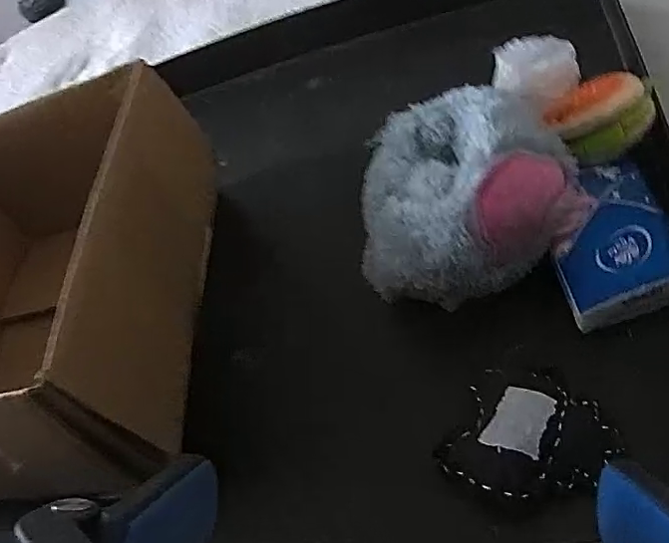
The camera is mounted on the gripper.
1. Is the black stitched pouch at (526,439) nearer to the camera than the black tray at (307,350), or the other way round?
Of the black tray at (307,350) and the black stitched pouch at (526,439), the camera is closer to the black stitched pouch.
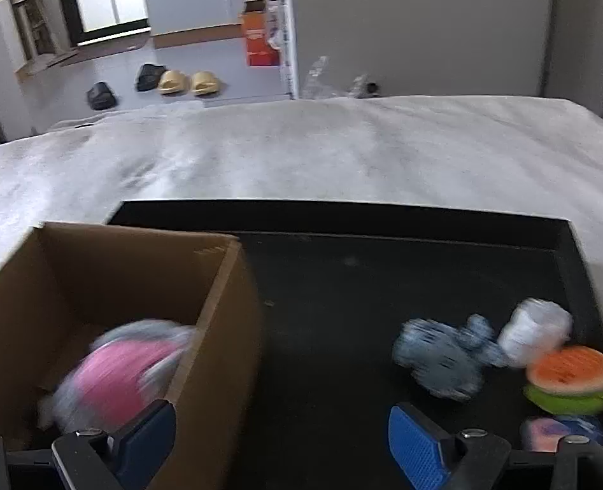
2. Is the box at (230,359) nearer to the camera than pixel (547,170), or the other way round?
Of pixel (547,170) and the box at (230,359), the camera is closer to the box at (230,359).
